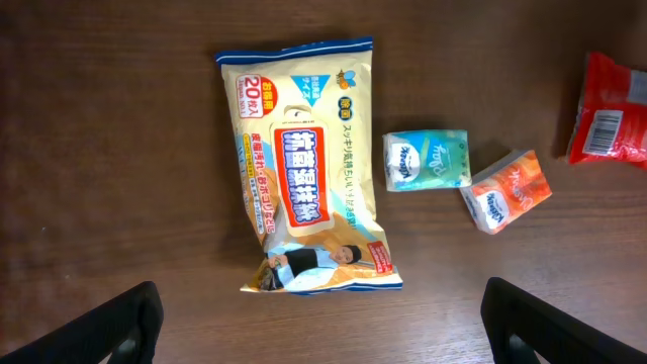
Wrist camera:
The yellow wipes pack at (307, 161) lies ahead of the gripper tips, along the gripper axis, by 18.8 centimetres.
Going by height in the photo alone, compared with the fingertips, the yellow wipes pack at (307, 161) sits higher.
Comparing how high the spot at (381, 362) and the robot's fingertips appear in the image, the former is lower.
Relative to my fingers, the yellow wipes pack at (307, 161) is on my left.
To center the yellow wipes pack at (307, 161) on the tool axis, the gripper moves 1.3 centimetres left and 3.4 centimetres down.
